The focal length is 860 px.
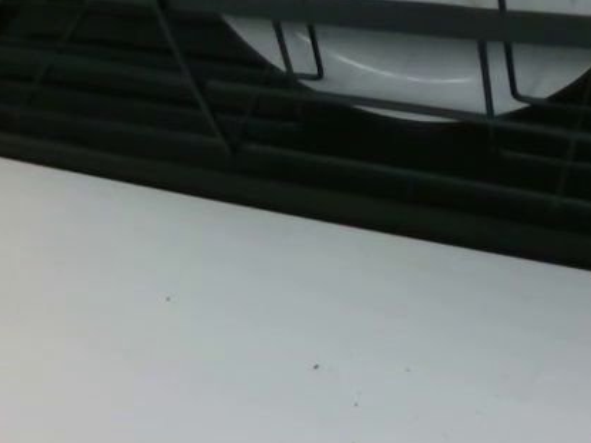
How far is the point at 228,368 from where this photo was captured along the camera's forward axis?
366 millimetres

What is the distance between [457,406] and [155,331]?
0.450 ft

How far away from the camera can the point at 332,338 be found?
36.2 centimetres

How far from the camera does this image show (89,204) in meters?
0.43

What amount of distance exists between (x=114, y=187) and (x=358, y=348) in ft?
0.51

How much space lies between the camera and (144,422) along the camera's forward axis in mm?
360

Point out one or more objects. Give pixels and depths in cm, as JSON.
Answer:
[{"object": "white bench", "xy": [218, 403], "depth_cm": 35.8}]

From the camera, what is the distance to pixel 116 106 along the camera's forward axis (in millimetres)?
433

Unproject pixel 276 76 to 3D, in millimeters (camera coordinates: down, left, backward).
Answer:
(-69, 9, -415)

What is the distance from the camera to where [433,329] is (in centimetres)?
35.4

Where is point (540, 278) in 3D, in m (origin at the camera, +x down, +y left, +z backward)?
(0.024, -0.102, -0.357)

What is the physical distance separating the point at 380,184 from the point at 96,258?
0.465 feet

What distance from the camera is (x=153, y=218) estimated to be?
1.373ft

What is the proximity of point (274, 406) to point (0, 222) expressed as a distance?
0.18m

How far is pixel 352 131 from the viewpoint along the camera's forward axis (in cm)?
39.5
